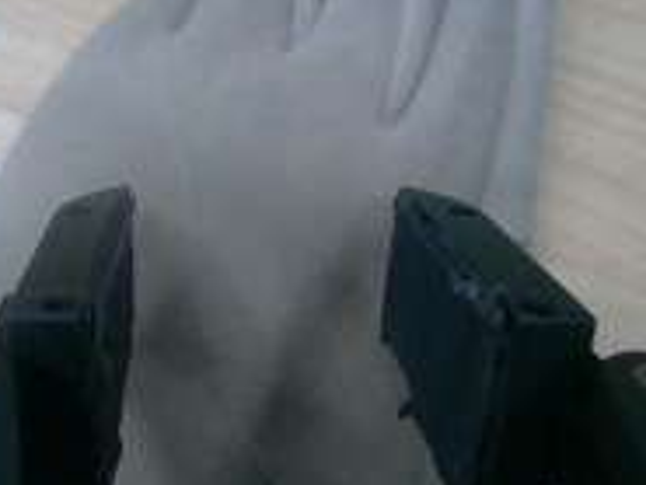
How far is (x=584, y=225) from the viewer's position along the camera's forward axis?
146 mm

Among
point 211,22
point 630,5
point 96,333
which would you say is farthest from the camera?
point 630,5

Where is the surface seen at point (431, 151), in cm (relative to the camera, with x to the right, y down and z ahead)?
(1.8, -1.5, 13.2)

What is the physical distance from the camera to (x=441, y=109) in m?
0.14

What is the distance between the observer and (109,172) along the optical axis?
124 mm

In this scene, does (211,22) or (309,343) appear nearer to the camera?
(309,343)

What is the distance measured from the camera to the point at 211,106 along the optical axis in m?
0.13

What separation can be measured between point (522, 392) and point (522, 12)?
0.361ft

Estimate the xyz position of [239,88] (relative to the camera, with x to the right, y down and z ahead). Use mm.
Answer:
(-15, -28, 137)

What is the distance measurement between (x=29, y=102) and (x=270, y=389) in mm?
84

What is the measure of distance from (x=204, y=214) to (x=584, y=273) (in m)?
0.07

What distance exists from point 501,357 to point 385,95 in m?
0.08

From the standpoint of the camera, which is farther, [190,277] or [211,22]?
[211,22]

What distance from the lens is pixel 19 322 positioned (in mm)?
68

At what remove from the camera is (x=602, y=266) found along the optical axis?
0.465ft

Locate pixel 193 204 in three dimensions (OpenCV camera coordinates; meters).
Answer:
(-0.021, -0.006, 0.120)

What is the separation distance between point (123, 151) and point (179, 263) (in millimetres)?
26

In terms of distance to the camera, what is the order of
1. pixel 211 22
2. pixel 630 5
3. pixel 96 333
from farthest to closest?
1. pixel 630 5
2. pixel 211 22
3. pixel 96 333

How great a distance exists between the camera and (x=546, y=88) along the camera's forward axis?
0.16 meters

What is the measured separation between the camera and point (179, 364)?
0.342 ft

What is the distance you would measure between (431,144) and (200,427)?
0.06 metres

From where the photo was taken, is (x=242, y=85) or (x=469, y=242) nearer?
(x=469, y=242)

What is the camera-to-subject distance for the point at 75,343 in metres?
0.07
